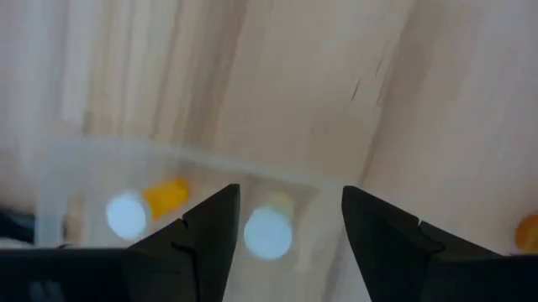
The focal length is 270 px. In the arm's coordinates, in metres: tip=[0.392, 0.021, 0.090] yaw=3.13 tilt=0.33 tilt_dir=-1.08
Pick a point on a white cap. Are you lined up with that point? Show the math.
White cap: pixel (267, 227)
Going straight down, the gripper lands at: (306, 171)
Gap right in the image ≈ -0.017 m
Gap up in the image ≈ -0.022 m
Image right, in the arm's axes = (cos(yaw), sin(yaw)) = (cos(3.13), sin(3.13)) = (-1.000, 0.012)
Image up, in the arm's axes = (-sin(yaw), cos(yaw)) = (-0.012, -1.000)
Move = gap right × image right + gap up × image up = -0.017 × (-1.000, 0.012) + (-0.022) × (-0.012, -1.000) = (0.017, 0.022) m
Target = tip + move = (0.392, 0.021) + (0.017, 0.022) = (0.409, 0.043) m
Distance to move = √(0.017² + 0.022²) = 0.028 m
Lined up (within 0.02 m)? 0.028 ≥ 0.02, so no
